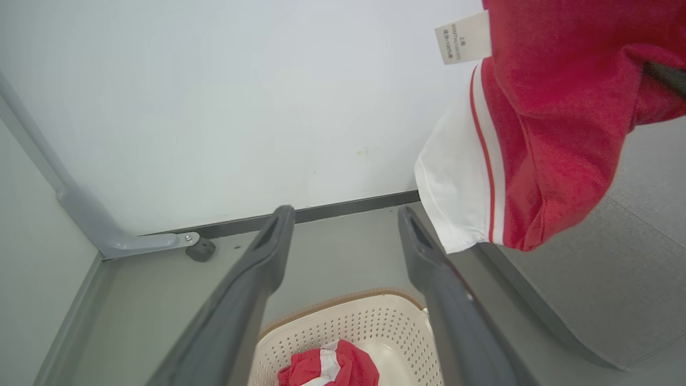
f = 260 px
is the white tag at (x=463, y=37) behind the point at (x=388, y=87) depth-wise
Reply YES or NO.
=> NO
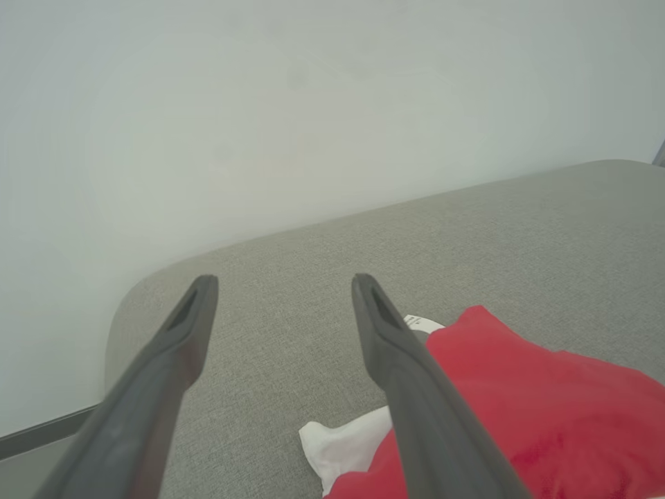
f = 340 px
is the point at (x=549, y=298) behind the point at (x=158, y=215) depth-wise
Reply YES or NO.
=> NO
